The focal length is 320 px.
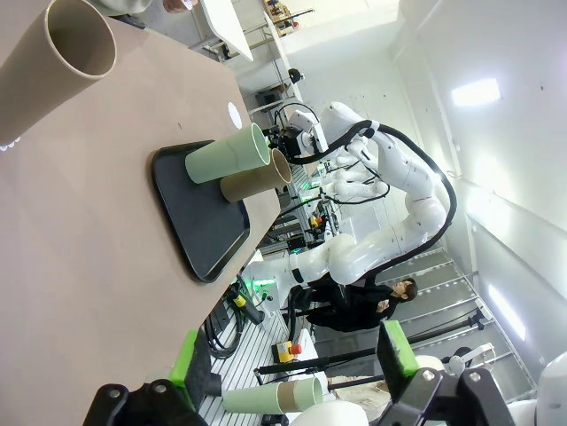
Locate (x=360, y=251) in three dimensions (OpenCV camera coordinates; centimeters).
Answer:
(25.6, 11.6, 101.4)

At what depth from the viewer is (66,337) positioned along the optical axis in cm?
27.2

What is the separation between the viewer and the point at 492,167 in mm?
2721

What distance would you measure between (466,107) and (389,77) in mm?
2119

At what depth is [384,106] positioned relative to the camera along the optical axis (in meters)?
4.841

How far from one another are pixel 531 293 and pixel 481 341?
0.860 m

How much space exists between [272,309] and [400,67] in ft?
15.412

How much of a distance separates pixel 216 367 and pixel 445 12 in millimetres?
3368

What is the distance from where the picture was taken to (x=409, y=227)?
3.132ft

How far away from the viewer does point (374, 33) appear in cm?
361.9

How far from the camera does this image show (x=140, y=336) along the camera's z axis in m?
0.383

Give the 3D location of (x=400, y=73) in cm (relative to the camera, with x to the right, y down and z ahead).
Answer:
(190.5, -226.5, 451.9)

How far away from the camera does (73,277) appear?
1.014ft

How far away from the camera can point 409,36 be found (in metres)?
3.514

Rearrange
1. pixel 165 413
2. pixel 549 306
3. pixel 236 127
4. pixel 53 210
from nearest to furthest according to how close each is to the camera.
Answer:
1. pixel 165 413
2. pixel 53 210
3. pixel 236 127
4. pixel 549 306

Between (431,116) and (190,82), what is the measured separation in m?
4.166

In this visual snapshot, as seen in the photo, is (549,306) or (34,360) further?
(549,306)

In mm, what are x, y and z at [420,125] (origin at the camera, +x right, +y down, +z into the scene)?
(2183, -1413, 4577)

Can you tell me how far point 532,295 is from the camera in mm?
2345

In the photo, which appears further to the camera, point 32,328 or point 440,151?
point 440,151

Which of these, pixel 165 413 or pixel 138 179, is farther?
pixel 138 179

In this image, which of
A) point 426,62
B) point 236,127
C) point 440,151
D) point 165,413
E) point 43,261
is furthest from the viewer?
point 440,151

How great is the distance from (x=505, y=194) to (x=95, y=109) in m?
3.276
